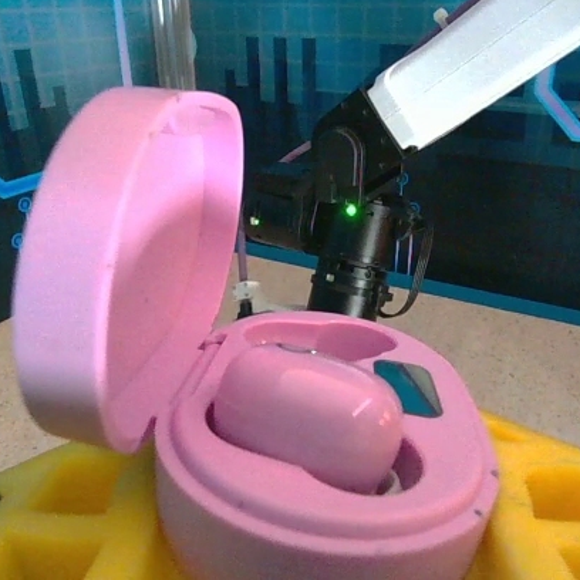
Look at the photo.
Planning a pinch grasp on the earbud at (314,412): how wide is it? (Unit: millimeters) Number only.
12
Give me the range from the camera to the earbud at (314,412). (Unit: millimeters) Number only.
55
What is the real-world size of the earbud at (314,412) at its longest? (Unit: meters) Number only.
0.020
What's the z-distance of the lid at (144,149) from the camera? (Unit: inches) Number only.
1.9
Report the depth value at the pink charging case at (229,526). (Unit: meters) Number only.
0.049
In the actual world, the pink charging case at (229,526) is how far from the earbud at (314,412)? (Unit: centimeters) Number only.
1.3
